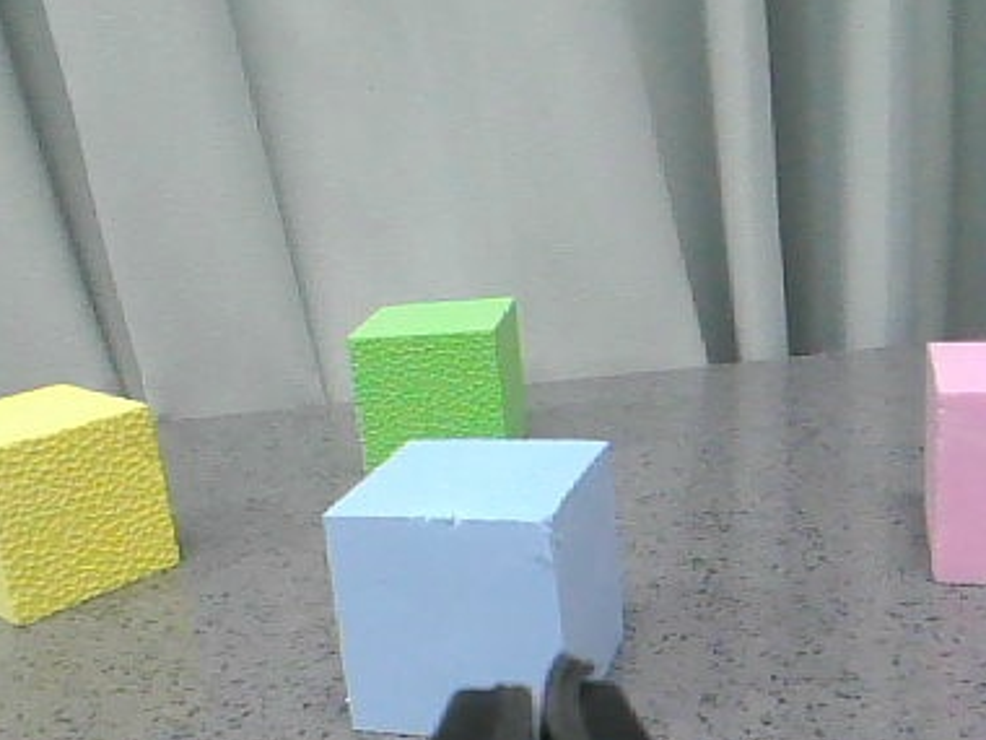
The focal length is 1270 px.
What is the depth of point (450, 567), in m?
0.305
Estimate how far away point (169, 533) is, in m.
0.448
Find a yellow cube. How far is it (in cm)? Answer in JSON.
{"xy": [40, 484], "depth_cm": 41.1}
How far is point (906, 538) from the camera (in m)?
0.415
